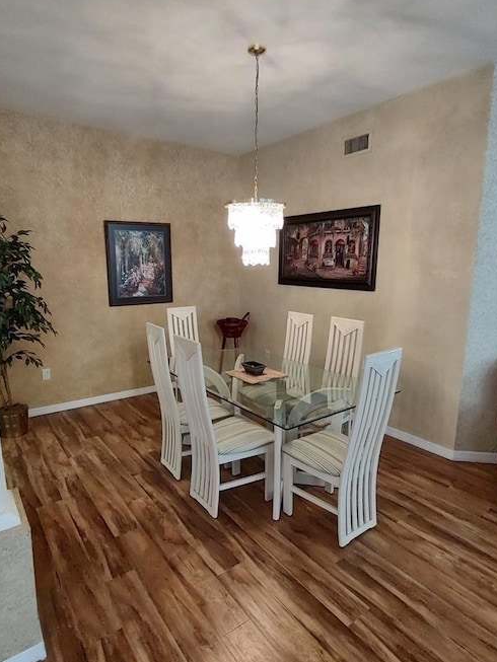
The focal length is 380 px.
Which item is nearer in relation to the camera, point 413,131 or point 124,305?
point 413,131

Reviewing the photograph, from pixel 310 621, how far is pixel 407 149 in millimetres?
3354

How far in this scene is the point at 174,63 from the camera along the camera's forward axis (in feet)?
8.76

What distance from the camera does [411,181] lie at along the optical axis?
10.5ft

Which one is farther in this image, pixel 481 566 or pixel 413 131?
pixel 413 131

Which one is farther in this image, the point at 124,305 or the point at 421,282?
the point at 124,305

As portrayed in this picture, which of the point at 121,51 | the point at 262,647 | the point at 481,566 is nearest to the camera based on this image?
the point at 262,647

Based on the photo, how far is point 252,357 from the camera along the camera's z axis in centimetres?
354

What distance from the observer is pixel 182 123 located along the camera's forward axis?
3858 mm

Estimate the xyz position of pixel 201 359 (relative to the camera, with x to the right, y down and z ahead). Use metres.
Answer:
(-0.26, 0.16, 2.13)

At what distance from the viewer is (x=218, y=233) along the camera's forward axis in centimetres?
497

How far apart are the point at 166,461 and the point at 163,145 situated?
3.47m

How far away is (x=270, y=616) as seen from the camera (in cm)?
169

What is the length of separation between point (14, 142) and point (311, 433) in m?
3.71

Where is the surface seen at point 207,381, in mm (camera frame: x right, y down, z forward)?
(-294, 367, 2740)

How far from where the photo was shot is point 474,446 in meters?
3.05

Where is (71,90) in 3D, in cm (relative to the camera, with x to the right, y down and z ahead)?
(-141, -191, 311)

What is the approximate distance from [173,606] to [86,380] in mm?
2952

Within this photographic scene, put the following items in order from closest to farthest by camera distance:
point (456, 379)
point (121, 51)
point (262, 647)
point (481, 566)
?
point (262, 647), point (481, 566), point (121, 51), point (456, 379)

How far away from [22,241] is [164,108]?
1839 millimetres

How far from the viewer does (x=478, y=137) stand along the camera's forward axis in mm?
2785

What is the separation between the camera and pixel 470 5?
2.04m

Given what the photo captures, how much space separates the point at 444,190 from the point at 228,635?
3.20m
